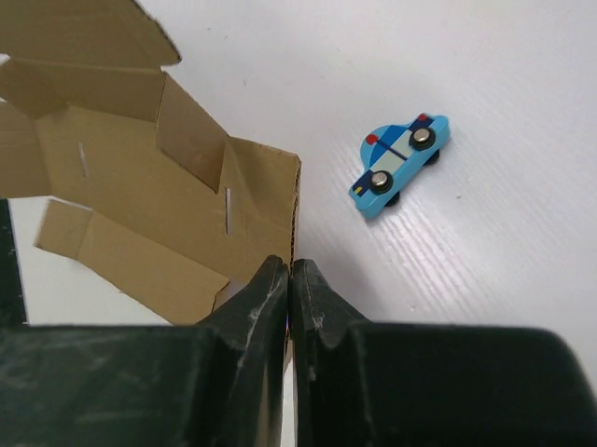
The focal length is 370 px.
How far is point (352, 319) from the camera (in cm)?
8.3
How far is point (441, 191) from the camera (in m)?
0.24
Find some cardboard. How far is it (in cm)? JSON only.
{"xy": [181, 205], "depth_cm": 24.7}
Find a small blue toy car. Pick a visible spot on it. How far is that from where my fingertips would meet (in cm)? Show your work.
Where the fingertips would meet: at (290, 266), depth ≈ 14.9 cm
Small blue toy car: at (395, 151), depth ≈ 24.1 cm
Forward = object depth − fingertip depth = 24.1 − 14.9 = 9.2 cm
Right of the fingertips ≈ 6.8 cm
Down from the fingertips ≈ -6.4 cm
Straight-line distance = √(forward² + right² + down²) = √(9.2² + 6.8² + (-6.4)²) = 13.1 cm
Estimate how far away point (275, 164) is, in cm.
16.3
